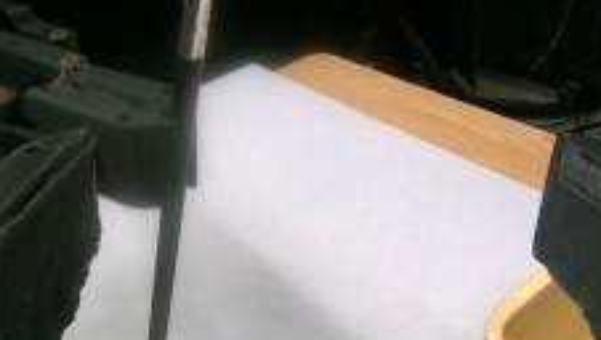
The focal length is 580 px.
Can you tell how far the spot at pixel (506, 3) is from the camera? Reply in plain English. The camera is 162.9 cm from the spot at pixel (506, 3).
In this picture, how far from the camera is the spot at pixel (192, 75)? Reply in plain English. Roughly 12.3 cm from the viewpoint.
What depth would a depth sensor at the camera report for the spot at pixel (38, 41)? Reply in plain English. Close to 17.0 cm.
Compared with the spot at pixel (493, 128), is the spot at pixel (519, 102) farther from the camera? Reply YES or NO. YES.
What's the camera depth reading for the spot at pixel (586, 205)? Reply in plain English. Its depth is about 8.4 cm.
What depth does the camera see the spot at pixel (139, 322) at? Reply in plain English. Maybe 36.5 cm.
